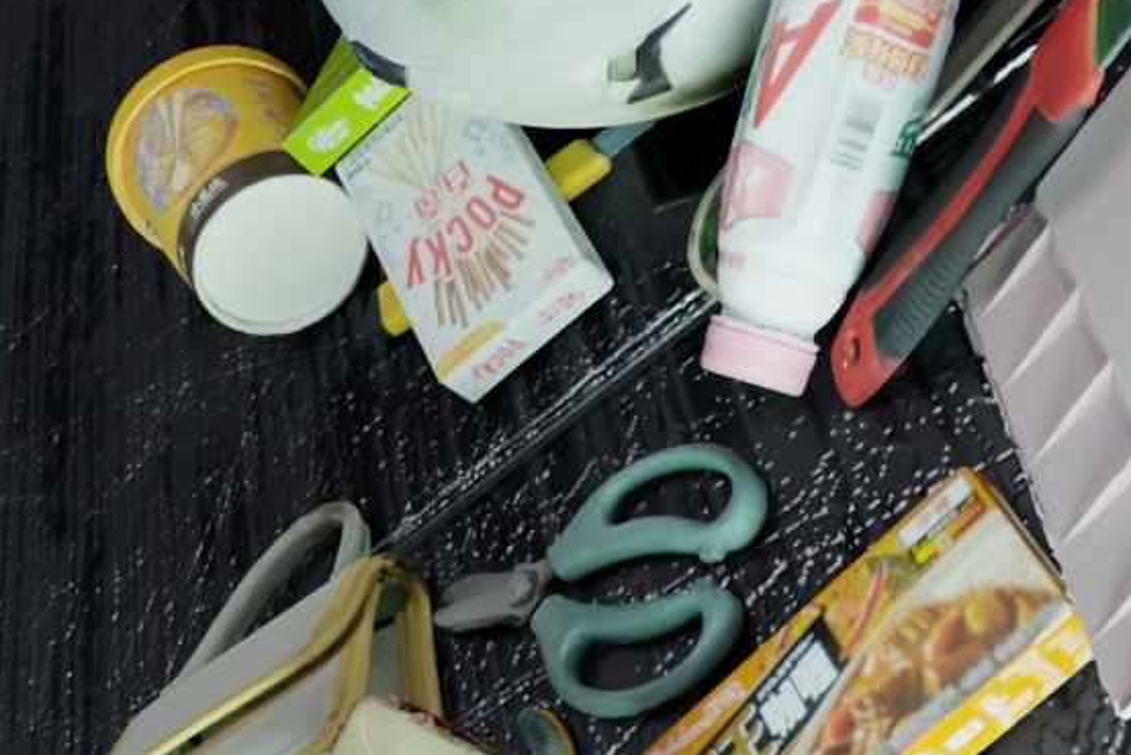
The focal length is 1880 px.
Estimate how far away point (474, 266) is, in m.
0.84
